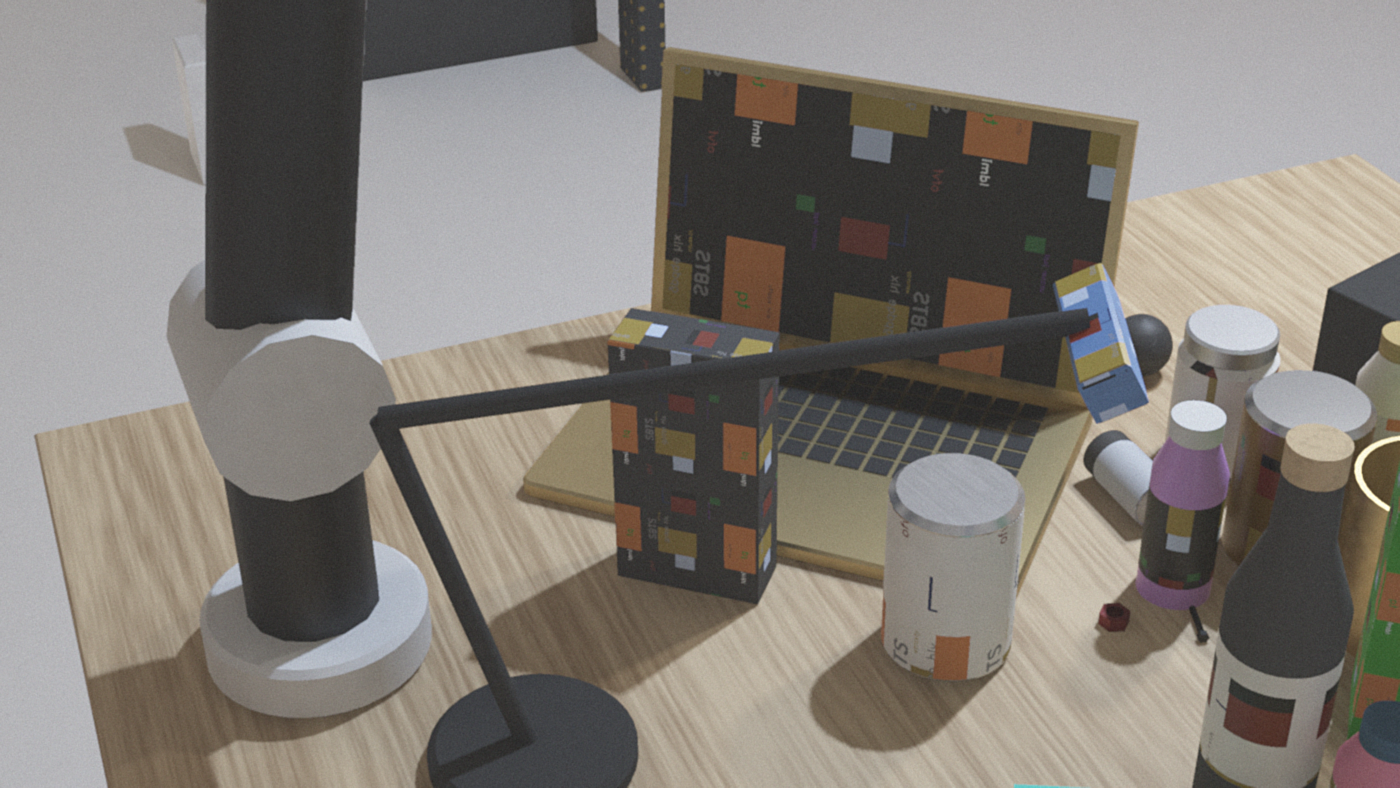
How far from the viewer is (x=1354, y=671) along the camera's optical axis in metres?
1.11

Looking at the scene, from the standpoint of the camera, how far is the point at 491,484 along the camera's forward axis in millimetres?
1288

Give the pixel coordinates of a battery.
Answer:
[1120,470]

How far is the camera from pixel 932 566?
3.545ft

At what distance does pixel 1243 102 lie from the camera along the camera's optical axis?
3633mm

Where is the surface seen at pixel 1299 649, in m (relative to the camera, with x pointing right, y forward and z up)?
(0.281, 0.946, -0.120)

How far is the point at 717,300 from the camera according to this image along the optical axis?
1.41 meters

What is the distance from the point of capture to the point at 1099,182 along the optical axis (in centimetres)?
127.4

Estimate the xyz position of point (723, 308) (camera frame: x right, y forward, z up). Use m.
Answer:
(0.016, 1.408, 0.060)

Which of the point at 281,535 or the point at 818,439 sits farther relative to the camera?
the point at 818,439

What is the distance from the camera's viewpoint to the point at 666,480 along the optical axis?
3.793ft

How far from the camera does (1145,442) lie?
1.32 meters

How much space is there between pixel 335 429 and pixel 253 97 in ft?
0.59

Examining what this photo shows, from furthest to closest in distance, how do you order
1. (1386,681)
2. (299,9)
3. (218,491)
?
(218,491)
(1386,681)
(299,9)

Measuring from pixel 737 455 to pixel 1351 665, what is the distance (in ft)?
1.20

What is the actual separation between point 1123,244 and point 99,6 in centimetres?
303.0

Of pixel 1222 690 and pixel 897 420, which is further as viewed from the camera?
pixel 897 420

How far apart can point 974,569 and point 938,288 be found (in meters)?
0.31

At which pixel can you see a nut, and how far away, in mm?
(1114,617), 1172 mm
